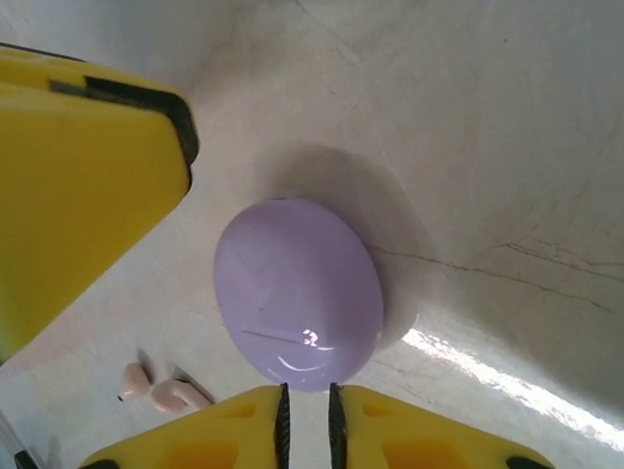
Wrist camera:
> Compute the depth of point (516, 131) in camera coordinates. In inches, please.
3.4 inches
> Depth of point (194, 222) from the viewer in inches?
6.4 inches
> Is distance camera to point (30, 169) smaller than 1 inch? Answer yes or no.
No
